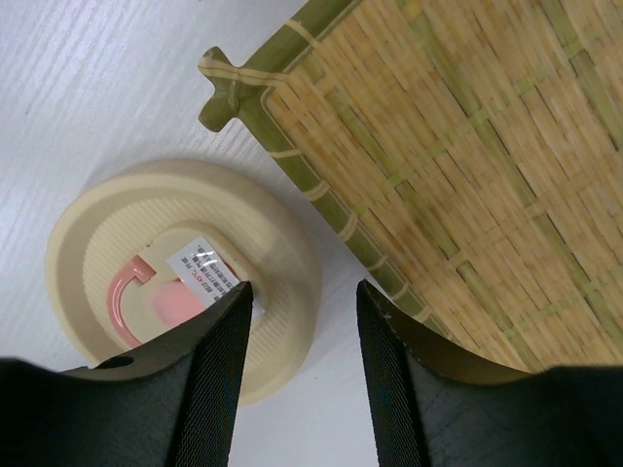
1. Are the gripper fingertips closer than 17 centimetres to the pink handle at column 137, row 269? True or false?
True
